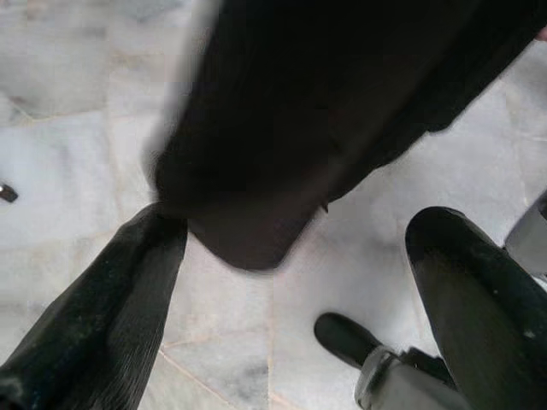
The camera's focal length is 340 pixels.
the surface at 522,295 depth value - 6 centimeters
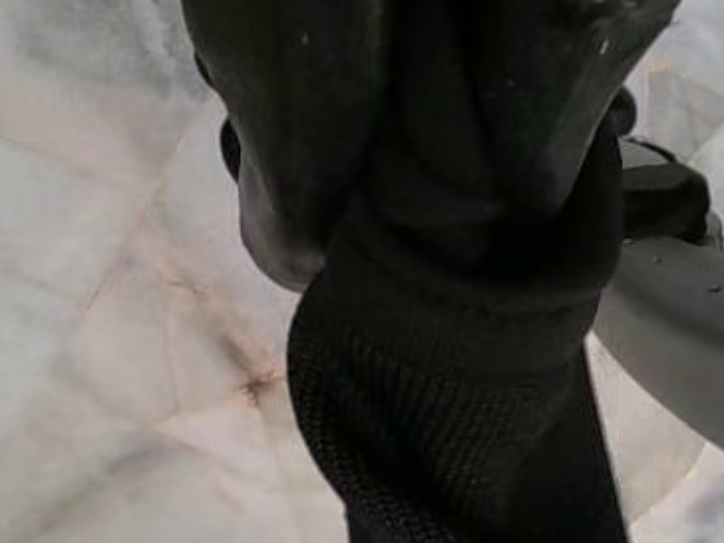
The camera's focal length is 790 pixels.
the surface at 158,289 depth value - 86 centimeters
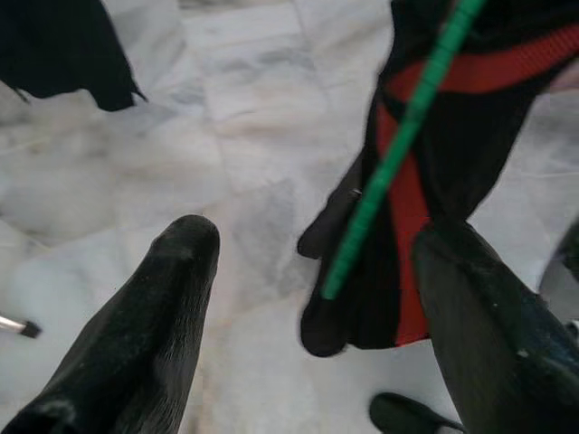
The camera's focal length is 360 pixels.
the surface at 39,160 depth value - 87 centimeters
